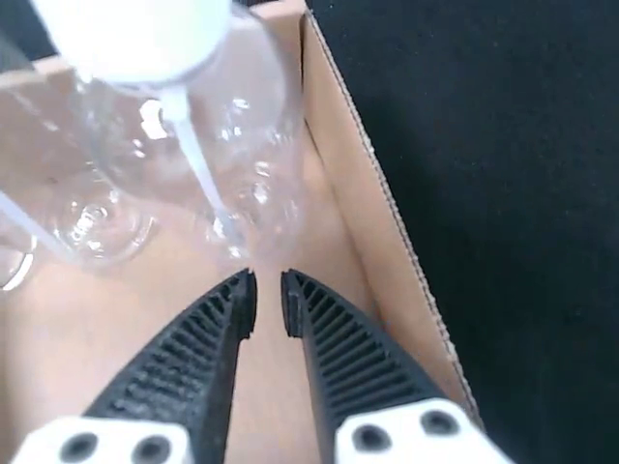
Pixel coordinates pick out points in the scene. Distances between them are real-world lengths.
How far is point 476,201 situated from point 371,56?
2.83 inches

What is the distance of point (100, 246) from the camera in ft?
0.524

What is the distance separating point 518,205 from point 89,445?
154mm

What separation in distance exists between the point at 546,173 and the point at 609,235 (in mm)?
31

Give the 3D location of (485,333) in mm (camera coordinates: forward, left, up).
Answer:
(153, -63, -37)

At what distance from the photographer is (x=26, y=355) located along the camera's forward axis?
0.152 metres

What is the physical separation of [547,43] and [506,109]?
0.037 metres

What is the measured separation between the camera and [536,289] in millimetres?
157

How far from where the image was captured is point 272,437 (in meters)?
0.144

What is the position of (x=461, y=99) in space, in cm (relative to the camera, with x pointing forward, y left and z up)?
(17.5, -6.3, 5.1)

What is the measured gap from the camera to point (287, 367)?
0.149m

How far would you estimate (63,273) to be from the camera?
159 mm

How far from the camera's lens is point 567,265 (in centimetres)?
15.9

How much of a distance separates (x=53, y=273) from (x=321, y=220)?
9.8cm

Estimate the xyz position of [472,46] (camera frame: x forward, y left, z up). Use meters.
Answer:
(0.181, -0.069, 0.074)

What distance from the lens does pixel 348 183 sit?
140 mm

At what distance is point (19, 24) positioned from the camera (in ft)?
0.597

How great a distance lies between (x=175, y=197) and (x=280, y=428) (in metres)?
0.088
